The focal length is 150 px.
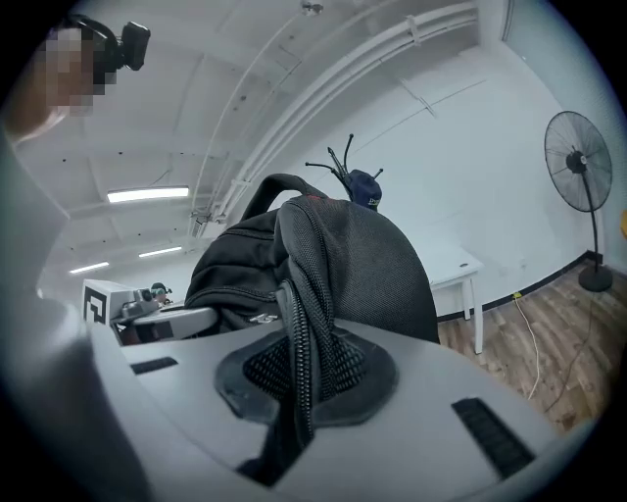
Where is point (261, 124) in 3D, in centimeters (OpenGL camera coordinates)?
(-90.2, 212.6, -202.3)

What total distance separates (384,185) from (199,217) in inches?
146.51

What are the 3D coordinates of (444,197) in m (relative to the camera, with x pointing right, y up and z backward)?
(1.219, 0.470, -1.078)

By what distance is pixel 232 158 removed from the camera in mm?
2042

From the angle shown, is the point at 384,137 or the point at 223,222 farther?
the point at 223,222

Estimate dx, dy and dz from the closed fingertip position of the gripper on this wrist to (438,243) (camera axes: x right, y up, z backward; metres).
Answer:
(1.214, 0.094, -1.079)

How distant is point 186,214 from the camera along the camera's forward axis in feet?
9.941

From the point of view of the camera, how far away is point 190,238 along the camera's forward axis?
3.764 meters

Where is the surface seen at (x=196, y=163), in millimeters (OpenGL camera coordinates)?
(-2148, 1551, -2070)

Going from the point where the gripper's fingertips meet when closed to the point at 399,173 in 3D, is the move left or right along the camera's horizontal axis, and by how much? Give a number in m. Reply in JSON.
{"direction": "right", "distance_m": 0.872}

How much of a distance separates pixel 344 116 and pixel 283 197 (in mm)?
1454

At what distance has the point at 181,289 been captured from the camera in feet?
11.922

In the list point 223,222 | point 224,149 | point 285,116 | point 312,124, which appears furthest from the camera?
point 223,222

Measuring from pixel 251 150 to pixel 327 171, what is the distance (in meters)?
1.786

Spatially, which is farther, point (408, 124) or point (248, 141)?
point (248, 141)

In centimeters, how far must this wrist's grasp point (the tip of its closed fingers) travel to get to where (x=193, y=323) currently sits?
11.4

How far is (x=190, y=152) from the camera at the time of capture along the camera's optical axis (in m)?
1.824

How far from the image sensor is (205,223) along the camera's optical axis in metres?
2.980

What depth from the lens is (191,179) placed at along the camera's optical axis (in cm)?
231.2

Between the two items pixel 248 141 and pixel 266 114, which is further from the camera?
pixel 248 141

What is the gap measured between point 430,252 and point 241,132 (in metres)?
3.199

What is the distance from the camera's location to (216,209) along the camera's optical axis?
9.114ft

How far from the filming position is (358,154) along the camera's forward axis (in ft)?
4.882

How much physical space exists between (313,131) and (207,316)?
7.665 ft

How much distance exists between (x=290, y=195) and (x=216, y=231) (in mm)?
2581

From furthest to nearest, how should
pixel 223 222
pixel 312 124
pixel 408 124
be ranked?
1. pixel 223 222
2. pixel 312 124
3. pixel 408 124

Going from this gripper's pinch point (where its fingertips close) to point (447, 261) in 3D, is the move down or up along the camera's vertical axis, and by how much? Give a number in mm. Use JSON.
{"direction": "down", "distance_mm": 77}
